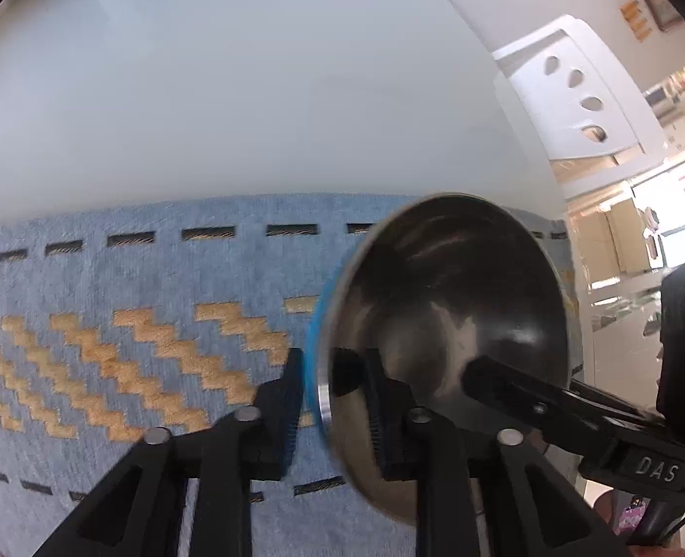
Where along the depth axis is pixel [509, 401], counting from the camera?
~10 cm
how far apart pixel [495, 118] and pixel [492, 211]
~20 cm
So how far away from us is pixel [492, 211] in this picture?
~11 cm
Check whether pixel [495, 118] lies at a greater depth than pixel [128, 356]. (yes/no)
yes
